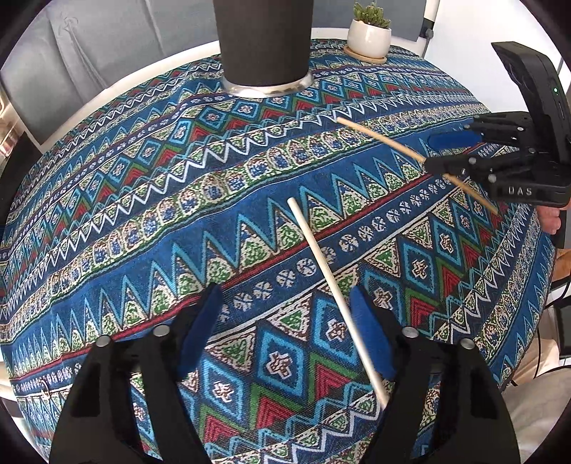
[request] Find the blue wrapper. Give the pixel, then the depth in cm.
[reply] Can't see any blue wrapper.
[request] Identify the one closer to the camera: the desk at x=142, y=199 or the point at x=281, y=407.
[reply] The point at x=281, y=407.
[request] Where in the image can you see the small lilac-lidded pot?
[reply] Small lilac-lidded pot not visible.
